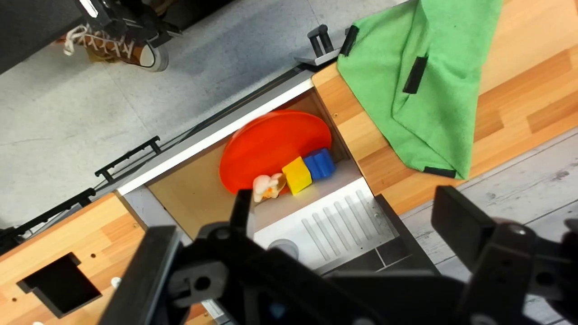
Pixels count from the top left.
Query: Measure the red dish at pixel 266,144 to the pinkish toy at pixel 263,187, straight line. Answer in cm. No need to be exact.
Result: approx. 7 cm
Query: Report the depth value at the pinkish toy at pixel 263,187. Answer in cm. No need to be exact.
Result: approx. 54 cm
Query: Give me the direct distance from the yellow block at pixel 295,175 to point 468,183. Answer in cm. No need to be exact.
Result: approx. 26 cm
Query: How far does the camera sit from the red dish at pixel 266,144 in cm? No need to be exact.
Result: approx. 52 cm
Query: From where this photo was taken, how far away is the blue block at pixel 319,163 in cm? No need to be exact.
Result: approx. 53 cm
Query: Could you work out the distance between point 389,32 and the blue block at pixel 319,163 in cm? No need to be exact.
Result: approx. 21 cm
